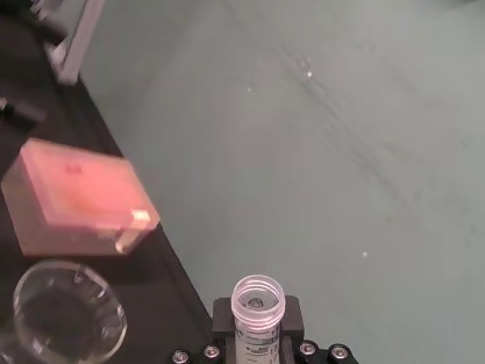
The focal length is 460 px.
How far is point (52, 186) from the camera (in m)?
0.370
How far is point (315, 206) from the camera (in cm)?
77.7
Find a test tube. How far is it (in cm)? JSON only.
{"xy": [258, 301], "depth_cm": 14.9}
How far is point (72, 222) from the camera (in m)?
0.366
